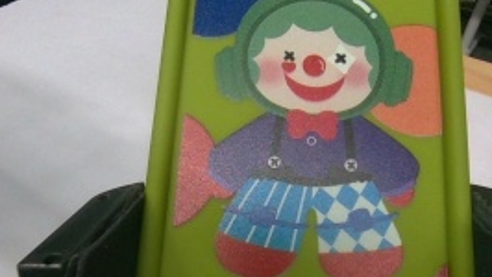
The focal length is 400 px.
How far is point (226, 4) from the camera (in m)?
0.095
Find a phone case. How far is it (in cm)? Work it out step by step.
Location: (306, 270)
Edge pixels: (148, 173), (467, 173)
Span in the image = 467 − 148 = 319 px
Actual span ≈ 6.8 cm
Distance = focal length × actual span / span in the image = 400 × 6.8 / 319 = 8.5 cm
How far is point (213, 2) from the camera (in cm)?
9.5
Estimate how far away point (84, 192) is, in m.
0.263
